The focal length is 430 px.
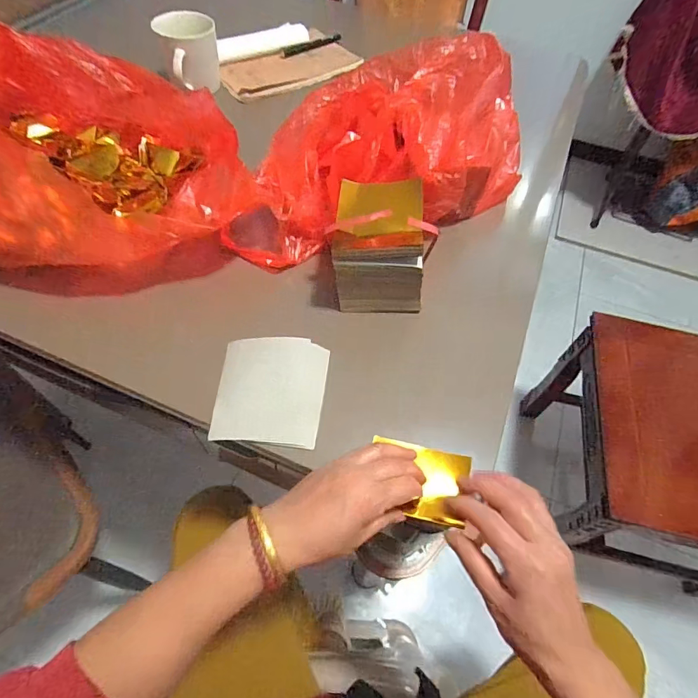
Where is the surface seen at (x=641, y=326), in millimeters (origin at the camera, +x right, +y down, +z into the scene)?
(784, -60, 1141)

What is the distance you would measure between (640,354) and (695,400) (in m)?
0.164

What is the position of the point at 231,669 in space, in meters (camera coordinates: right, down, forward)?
(-0.141, 0.387, 0.513)

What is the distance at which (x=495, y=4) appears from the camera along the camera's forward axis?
1.772m

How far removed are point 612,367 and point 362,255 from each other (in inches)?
42.26

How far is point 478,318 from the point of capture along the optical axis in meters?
1.680

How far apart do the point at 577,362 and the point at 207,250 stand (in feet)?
3.013

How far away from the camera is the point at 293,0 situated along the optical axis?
211.9cm

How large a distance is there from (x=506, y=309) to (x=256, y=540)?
63.12 inches

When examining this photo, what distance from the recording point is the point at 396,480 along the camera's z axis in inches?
12.75

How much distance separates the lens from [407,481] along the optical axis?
0.331 metres

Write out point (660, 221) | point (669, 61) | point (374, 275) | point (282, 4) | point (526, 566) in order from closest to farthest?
point (526, 566) → point (374, 275) → point (669, 61) → point (660, 221) → point (282, 4)

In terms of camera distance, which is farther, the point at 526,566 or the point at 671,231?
the point at 671,231

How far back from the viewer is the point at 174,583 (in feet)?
0.996

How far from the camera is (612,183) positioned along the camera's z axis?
1.838 metres

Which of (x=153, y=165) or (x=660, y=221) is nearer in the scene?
(x=153, y=165)

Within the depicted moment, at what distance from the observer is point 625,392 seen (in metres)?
1.186

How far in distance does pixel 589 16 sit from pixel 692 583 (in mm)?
2000

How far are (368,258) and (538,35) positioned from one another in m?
1.980

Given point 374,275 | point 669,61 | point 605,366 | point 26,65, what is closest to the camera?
point 374,275

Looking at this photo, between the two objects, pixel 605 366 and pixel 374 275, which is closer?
pixel 374 275

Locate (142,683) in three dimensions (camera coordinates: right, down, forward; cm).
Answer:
(-13.0, 21.0, 26.7)

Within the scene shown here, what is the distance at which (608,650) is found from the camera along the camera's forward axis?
56.2cm
